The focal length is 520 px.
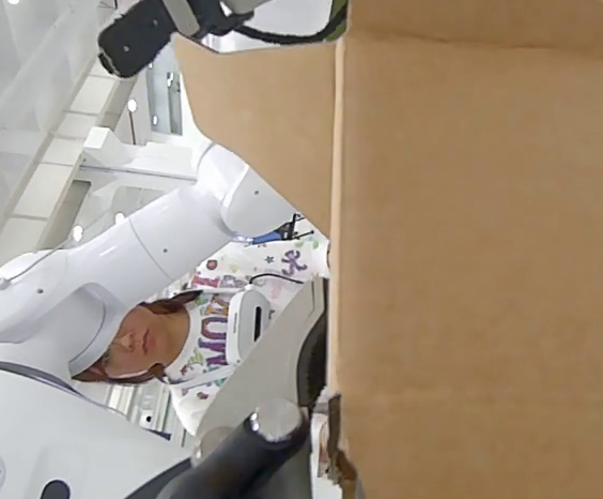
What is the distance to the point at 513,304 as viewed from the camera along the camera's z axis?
7.2 centimetres

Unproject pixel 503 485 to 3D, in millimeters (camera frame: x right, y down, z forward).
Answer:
(24, 28, 58)

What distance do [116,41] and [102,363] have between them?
2.599 ft

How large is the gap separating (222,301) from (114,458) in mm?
573

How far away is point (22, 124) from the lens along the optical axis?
6252 mm

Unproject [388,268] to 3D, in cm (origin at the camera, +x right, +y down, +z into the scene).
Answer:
(1.3, 0.3, 7.6)

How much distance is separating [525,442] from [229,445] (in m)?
0.045

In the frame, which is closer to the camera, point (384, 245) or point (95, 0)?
point (384, 245)

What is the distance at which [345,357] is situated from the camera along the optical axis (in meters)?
0.069

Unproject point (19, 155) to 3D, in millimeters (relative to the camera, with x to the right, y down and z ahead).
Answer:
(-3222, -1079, 6157)

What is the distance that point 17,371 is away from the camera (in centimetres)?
50.2

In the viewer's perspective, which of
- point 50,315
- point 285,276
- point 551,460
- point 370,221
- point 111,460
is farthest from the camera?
point 285,276

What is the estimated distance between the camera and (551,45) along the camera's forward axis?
0.103 m

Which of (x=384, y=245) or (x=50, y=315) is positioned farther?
(x=50, y=315)

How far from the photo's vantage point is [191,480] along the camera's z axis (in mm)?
75

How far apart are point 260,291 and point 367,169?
0.948m

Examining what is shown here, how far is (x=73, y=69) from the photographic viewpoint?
689.2cm

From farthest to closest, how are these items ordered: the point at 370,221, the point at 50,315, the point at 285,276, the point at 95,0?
the point at 95,0 > the point at 285,276 > the point at 50,315 > the point at 370,221

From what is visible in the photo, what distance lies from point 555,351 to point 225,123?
107 mm

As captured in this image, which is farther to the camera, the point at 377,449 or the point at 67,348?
the point at 67,348

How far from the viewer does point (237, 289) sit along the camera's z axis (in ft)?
3.408

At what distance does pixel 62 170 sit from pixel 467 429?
22.212 feet

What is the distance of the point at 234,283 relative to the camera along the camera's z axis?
1.052 m
